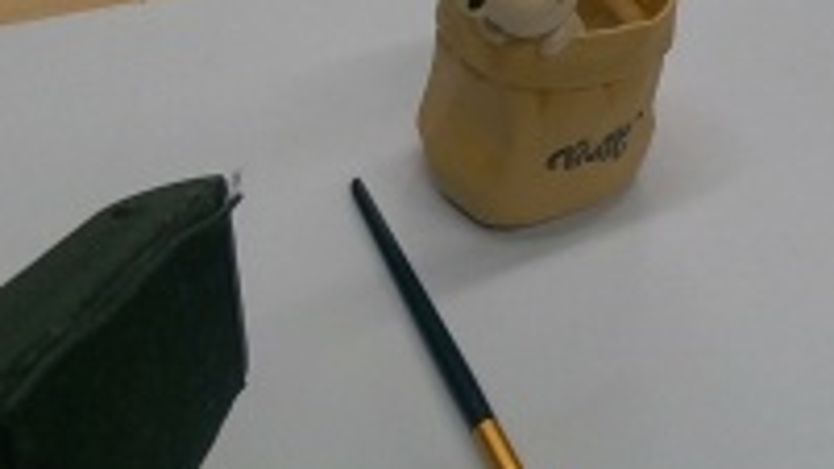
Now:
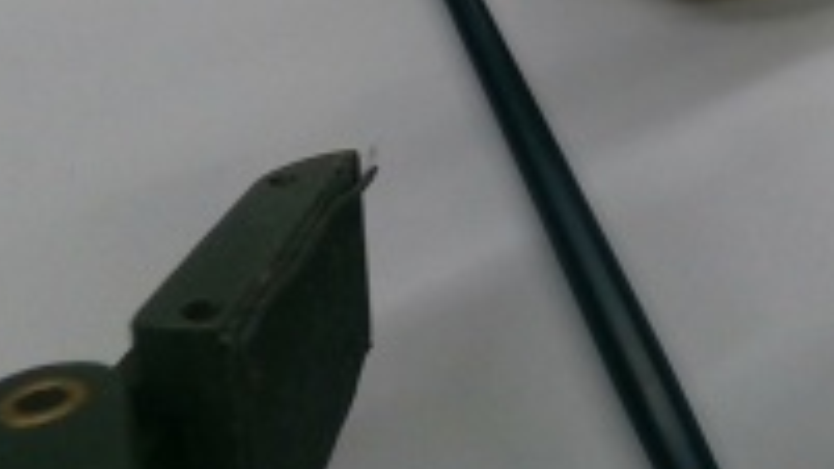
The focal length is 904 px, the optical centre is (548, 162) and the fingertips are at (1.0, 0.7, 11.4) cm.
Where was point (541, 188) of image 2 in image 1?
[413, 305]
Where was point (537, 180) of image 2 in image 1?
[412, 302]
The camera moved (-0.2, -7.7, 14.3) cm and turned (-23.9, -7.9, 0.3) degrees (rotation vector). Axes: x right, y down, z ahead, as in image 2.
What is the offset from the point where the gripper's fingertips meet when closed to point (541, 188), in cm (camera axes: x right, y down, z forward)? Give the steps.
Same point in image 1: (413, 305)
Lens distortion: small
Without the rotation = (413, 305) rotated by (23.9, 7.9, -0.3) degrees = (539, -78)
Disparity in y = -78 − 188 = -266 px
Pixels from centre = -78 − 162 = -240 px
Depth = (focal length × move down − pixels from centre × move ahead) / disparity = (904 × (-7.7) − (-240) × 14.3) / (-266) = (-6960.8 − (-3432)) / (-266) = -3528.8 / (-266) = 13.3 cm
Right of the camera = (x − centre x) × depth / focal length = (541 − 548) × 13.3 / 904 = -0.1 cm
Down from the camera = (y − centre y) × depth / focal length = (188 − 162) × 13.3 / 904 = 0.4 cm
From the fingertips = (right, down, depth) − fingertips = (-0.1, 0.4, 13.3) − (1.0, 0.7, 11.4) = (-1.1, -0.3, 1.9) cm
Between the fingers? no
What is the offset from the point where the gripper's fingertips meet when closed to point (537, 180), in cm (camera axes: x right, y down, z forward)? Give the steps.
Same point in image 1: (412, 302)
Lens distortion: small
Without the rotation = (412, 302) rotated by (23.9, 7.9, -0.3) degrees = (538, -82)
Disparity in y = -82 − 180 = -262 px
Pixels from centre = -82 − 162 = -244 px
Depth = (focal length × move down − pixels from centre × move ahead) / disparity = (904 × (-7.7) − (-244) × 14.3) / (-262) = (-6960.8 − (-3489.2)) / (-262) = -3471.6 / (-262) = 13.3 cm
Right of the camera = (x − centre x) × depth / focal length = (537 − 548) × 13.3 / 904 = -0.2 cm
Down from the camera = (y − centre y) × depth / focal length = (180 − 162) × 13.3 / 904 = 0.3 cm
From the fingertips = (right, down, depth) − fingertips = (-0.2, 0.3, 13.3) − (1.0, 0.7, 11.4) = (-1.2, -0.4, 1.9) cm
Between the fingers? no
